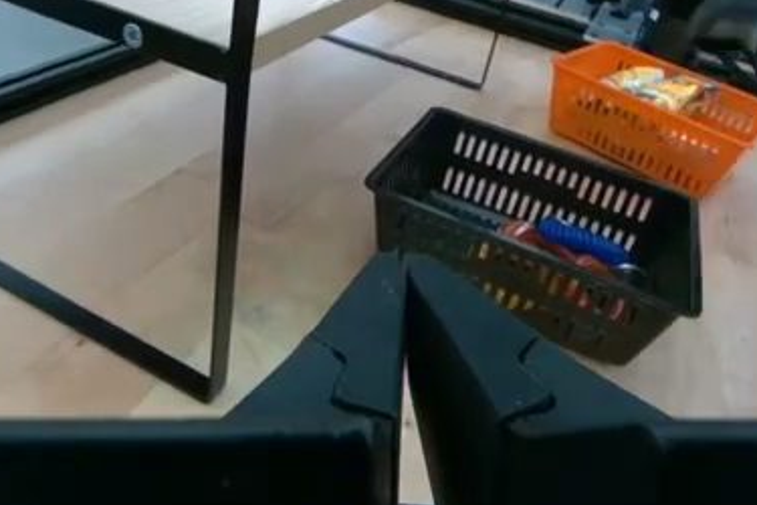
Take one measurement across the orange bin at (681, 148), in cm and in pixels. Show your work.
True size ≈ 14.4 cm
Opposite edges: (553, 78), (744, 153)
Size in pixels = sqrt((744 - 553)^2 + (153 - 78)^2) = 205 px
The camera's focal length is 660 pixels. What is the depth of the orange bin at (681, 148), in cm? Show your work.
Depth = focal length * true size / size in pixels = 660 * 14.4 / 205 = 46.4 cm
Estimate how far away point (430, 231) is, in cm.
32.4
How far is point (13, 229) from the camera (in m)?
0.34
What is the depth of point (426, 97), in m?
0.56
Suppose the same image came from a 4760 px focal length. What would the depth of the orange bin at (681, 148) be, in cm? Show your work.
Depth = focal length * true size / size in pixels = 4760 * 14.4 / 205 = 334.4 cm
